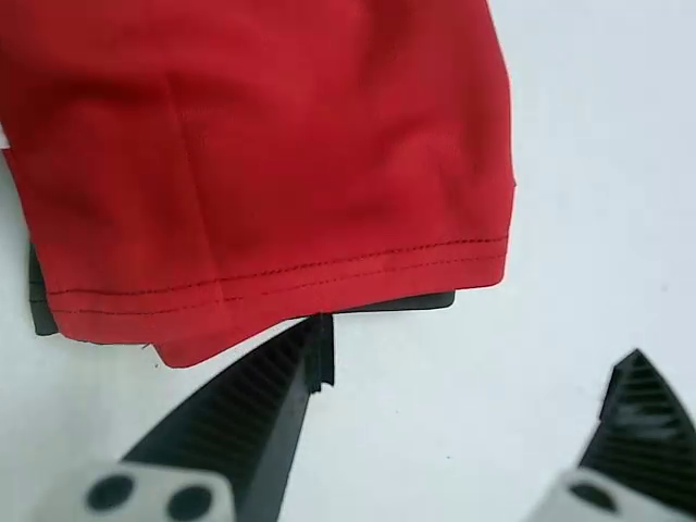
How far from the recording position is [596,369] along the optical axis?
0.24 meters

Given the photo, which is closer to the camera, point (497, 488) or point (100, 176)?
point (100, 176)

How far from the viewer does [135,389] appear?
0.621ft

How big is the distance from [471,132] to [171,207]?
96mm

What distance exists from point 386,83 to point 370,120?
0.49 inches

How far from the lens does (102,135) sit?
0.452 ft

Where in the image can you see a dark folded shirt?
(390, 303)

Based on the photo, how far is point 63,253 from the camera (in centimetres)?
14.7

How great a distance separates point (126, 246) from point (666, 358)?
0.25m

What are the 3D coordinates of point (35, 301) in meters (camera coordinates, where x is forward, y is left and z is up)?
(0.169, 0.111, -0.014)

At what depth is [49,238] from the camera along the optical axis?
14.6cm

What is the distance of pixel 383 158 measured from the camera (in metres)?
0.16

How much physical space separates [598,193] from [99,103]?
200 millimetres

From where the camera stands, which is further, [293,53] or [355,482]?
[355,482]

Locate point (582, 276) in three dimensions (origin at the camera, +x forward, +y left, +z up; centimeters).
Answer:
(22.8, -10.4, -0.7)

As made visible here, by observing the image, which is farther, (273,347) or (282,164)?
(282,164)

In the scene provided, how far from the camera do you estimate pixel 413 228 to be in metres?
0.16

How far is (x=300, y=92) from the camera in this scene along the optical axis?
152mm
